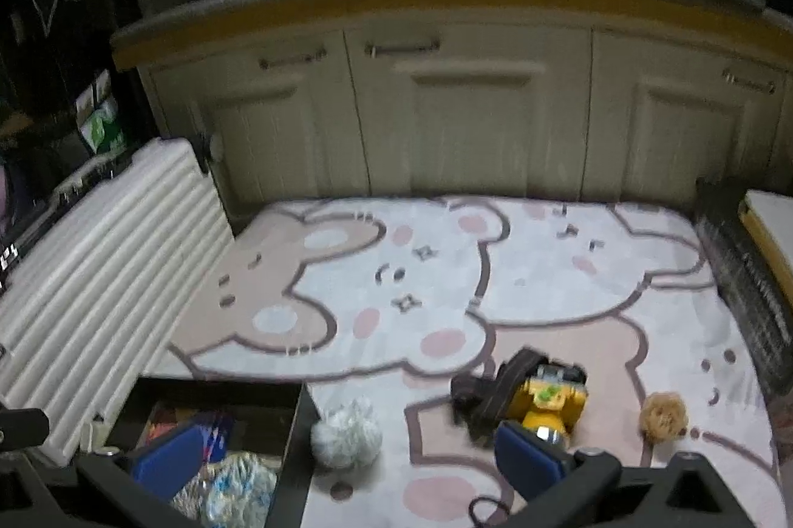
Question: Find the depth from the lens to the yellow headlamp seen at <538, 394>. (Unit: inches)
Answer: Roughly 14.4 inches.

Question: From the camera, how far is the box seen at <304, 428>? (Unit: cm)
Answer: The box seen at <304, 428> sits about 39.1 centimetres away.

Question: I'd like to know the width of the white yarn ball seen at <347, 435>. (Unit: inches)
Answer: 2.5 inches or so.

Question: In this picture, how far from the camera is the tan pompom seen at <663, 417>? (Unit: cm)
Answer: The camera is 34.4 centimetres from the tan pompom seen at <663, 417>.

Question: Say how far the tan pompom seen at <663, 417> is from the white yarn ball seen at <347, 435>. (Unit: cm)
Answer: It's about 30.0 centimetres.

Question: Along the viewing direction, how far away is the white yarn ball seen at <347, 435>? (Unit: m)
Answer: About 0.380 metres from the camera.

